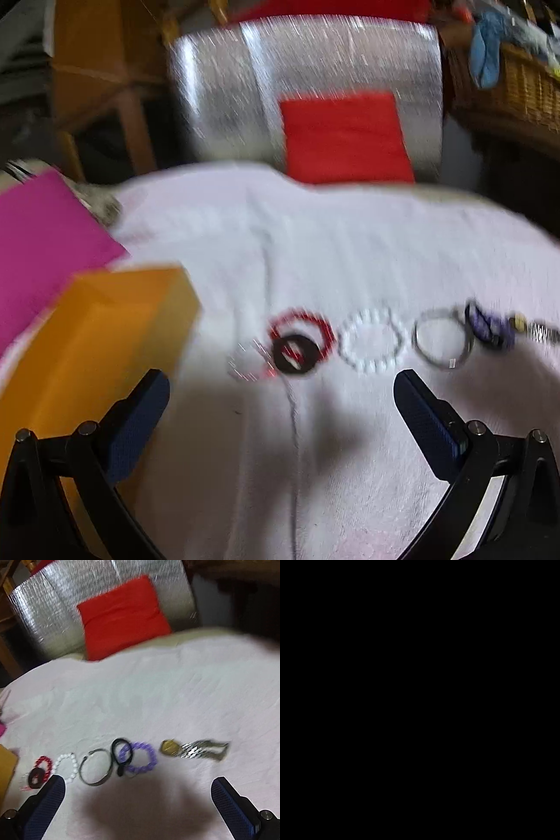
Are the camera and the gold watch near (191,749) less than 7 inches apart? Write 1 for yes and 0 for no. 0
What's farther from the viewpoint: the surface at (263,608) or the white cloth near (191,694)? The surface at (263,608).
Depth of the surface at (148,745) from the viewer? Approx. 10.3 inches.
